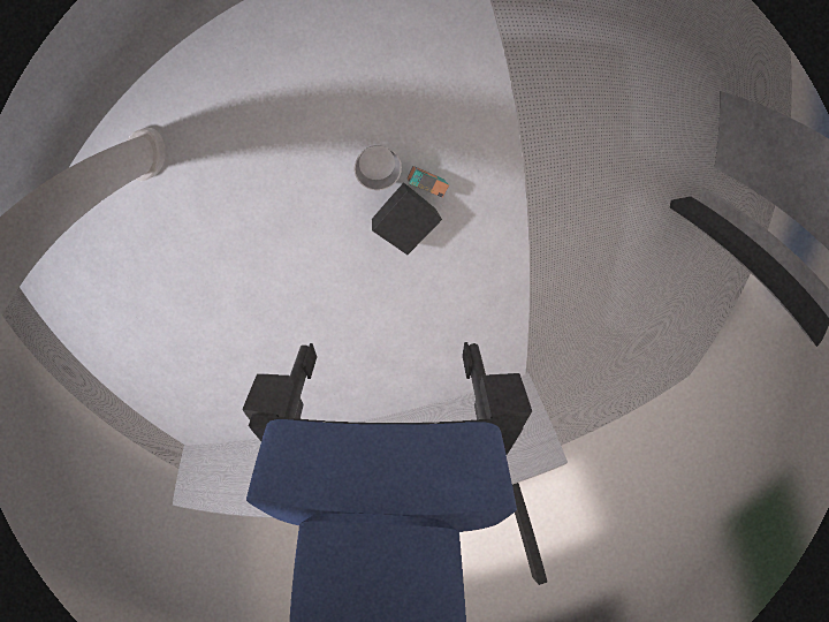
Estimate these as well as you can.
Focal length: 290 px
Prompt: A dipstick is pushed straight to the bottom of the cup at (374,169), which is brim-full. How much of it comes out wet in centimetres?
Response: 3.7

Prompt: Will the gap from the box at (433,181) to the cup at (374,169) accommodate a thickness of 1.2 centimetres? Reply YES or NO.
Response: YES.

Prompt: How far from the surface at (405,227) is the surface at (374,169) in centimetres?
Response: 9.9

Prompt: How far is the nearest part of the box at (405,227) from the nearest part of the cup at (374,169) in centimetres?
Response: 2.0

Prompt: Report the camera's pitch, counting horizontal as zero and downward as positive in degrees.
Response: 48

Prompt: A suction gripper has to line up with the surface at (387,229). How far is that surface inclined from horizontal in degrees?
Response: 0

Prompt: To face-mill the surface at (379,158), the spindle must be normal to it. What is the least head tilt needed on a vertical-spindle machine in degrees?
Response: 0

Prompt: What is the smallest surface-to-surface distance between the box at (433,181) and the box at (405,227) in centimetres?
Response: 0.8

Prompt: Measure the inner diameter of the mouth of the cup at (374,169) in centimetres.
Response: 6.0

